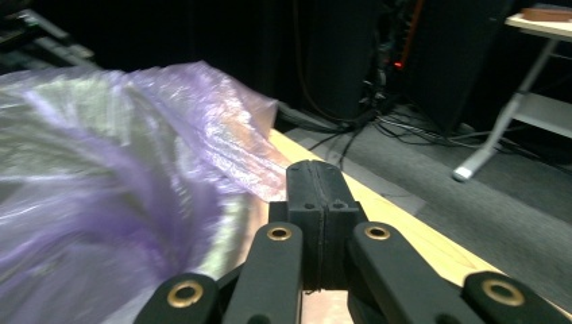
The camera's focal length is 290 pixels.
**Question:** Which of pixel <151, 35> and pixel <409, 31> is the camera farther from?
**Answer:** pixel <409, 31>

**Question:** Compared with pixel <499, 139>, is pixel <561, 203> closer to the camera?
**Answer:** Yep.

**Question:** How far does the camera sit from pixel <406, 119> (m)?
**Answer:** 1.90

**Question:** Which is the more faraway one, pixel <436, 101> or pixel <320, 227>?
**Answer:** pixel <436, 101>

